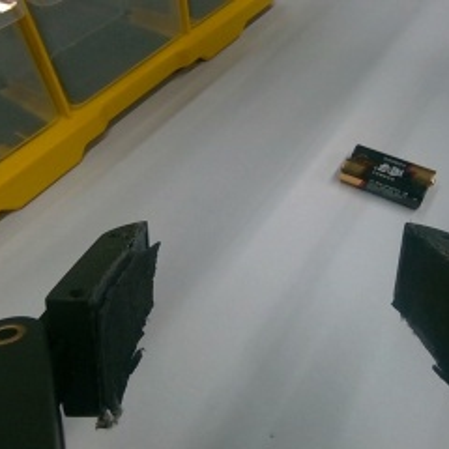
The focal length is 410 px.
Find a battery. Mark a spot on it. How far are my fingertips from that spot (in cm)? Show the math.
Where the fingertips would meet: at (274, 251), depth ≈ 11.4 cm
Battery: at (375, 173), depth ≈ 24.0 cm
Ahead = object depth - fingertip depth = 24.0 - 11.4 = 12.6 cm
Right of the fingertips ≈ 7.0 cm
Down from the fingertips ≈ -3.8 cm
Straight-line distance = √(ahead² + right² + down²) = √(12.6² + 7.0² + (-3.8)²) = 14.9 cm
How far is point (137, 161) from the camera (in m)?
0.268
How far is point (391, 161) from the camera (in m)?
0.244
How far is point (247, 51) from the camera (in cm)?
34.9
